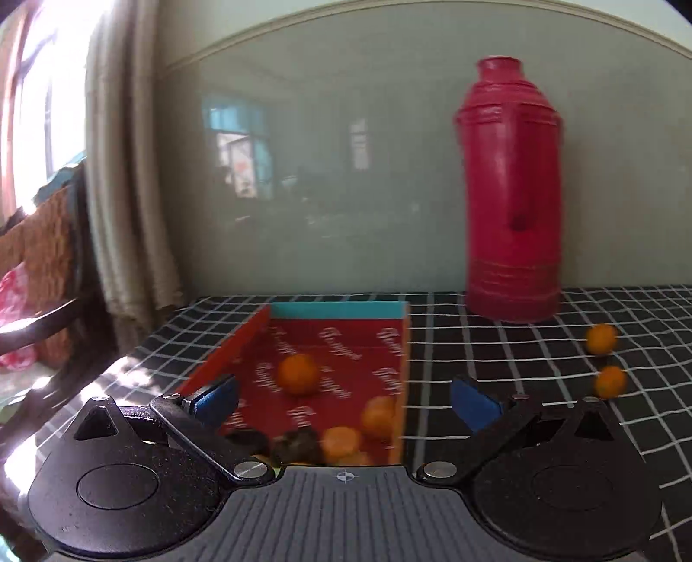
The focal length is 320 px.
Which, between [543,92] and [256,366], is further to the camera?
[543,92]

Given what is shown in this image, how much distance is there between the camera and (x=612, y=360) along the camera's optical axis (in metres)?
0.262

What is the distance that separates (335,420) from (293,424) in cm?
3.6

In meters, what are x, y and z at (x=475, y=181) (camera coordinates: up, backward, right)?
(0.150, -0.370, 0.166)

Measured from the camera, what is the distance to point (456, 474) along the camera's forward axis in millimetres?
59

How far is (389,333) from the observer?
1.186ft

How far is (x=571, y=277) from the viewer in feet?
1.546

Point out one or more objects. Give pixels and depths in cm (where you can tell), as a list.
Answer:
- wooden armchair (39,277)
- black checked tablecloth (498,359): 31.5 cm
- tall red thermos (513,195): 32.1 cm
- red box (337,346): 37.7 cm

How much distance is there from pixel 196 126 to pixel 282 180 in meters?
0.242

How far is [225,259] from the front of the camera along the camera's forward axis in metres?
0.627

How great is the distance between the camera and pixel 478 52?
0.384 metres

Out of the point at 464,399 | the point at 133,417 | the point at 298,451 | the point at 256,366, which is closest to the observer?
the point at 133,417

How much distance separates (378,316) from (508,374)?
155 millimetres

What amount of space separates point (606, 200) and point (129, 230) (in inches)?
34.72

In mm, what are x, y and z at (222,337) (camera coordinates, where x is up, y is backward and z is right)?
(-55, -438, -176)

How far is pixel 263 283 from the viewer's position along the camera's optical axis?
62.2cm

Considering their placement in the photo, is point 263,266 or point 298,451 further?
point 263,266

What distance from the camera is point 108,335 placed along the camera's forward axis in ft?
1.976
